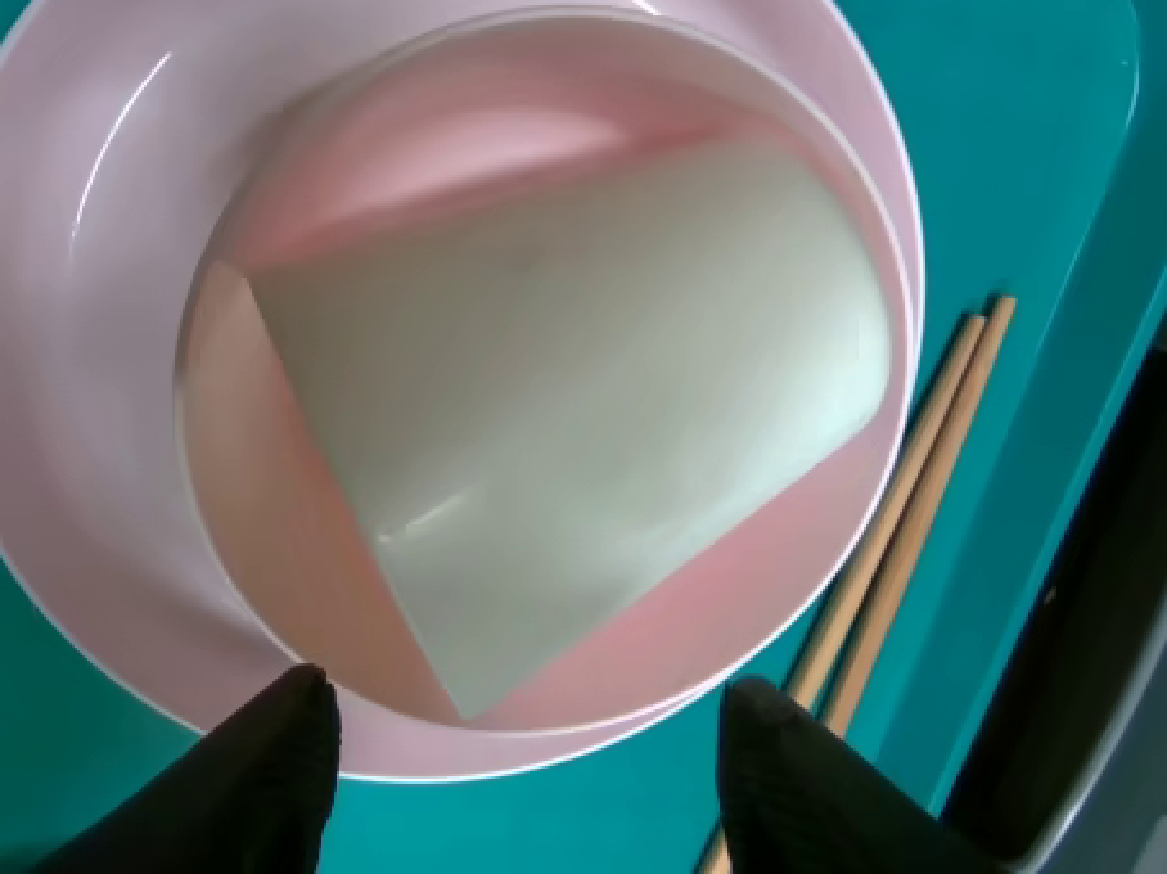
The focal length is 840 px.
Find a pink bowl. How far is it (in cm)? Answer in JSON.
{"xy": [533, 93], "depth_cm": 14.2}
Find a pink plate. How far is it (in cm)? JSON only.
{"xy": [165, 47], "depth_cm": 14.1}
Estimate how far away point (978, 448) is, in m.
0.214
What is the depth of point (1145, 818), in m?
0.198
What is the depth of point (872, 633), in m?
0.221
